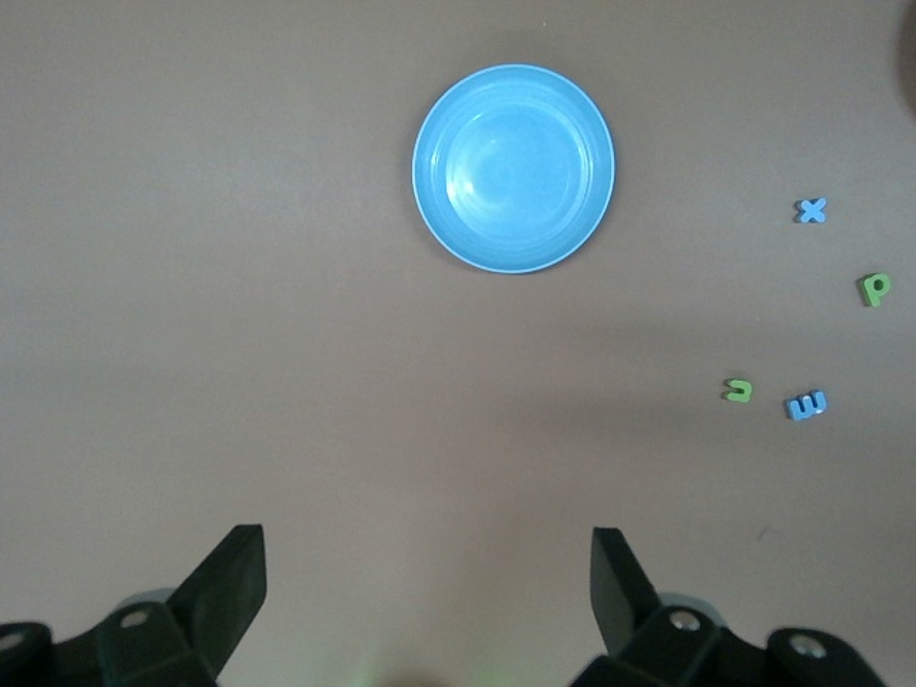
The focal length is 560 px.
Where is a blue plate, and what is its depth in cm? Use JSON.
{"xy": [514, 169], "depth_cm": 56.5}
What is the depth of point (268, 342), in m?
0.610
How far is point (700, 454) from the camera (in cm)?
61.6
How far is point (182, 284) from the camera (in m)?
0.602
